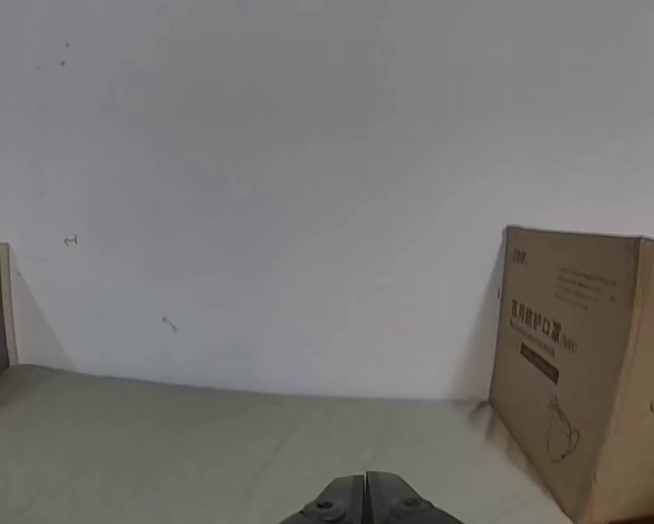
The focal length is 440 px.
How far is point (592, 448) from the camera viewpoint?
60.5 centimetres

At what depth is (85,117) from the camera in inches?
46.18

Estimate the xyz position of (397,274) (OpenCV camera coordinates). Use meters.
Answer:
(0.187, 0.032, 1.158)

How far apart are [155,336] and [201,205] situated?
15.76 inches

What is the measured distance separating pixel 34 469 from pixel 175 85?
1.008m

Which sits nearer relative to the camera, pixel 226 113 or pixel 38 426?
pixel 38 426

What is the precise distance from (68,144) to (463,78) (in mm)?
1160

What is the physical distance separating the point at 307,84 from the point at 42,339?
44.49 inches

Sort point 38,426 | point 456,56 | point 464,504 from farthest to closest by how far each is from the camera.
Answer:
point 456,56, point 38,426, point 464,504

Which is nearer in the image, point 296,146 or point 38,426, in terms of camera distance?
point 38,426

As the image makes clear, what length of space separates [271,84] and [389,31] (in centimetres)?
34.7

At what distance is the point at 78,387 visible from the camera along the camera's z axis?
1.113m

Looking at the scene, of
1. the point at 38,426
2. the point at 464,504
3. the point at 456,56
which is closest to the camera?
the point at 464,504

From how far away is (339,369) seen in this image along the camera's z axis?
119.4 cm

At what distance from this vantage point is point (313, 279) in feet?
3.854

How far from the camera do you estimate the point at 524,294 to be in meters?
0.989

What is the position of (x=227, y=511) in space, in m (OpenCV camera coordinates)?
(-0.173, 0.407, 0.646)

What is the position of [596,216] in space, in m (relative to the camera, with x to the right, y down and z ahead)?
(0.760, -0.138, 1.099)

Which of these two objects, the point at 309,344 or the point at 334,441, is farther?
the point at 309,344

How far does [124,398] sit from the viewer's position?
1.074m

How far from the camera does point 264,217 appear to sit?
1.167 m

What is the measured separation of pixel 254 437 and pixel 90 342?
66.7cm

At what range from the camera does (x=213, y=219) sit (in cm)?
117.6
